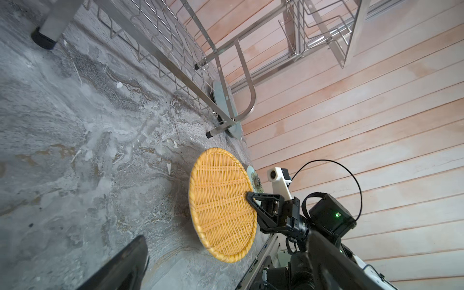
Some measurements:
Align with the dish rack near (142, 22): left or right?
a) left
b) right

a

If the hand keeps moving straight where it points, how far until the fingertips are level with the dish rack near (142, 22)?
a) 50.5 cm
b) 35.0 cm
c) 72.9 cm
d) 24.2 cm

b

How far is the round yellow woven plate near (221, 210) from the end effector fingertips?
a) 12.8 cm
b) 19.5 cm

b

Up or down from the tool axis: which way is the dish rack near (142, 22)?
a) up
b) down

a

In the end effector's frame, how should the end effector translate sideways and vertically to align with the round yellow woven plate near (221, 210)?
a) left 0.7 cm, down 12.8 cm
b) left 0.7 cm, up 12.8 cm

a

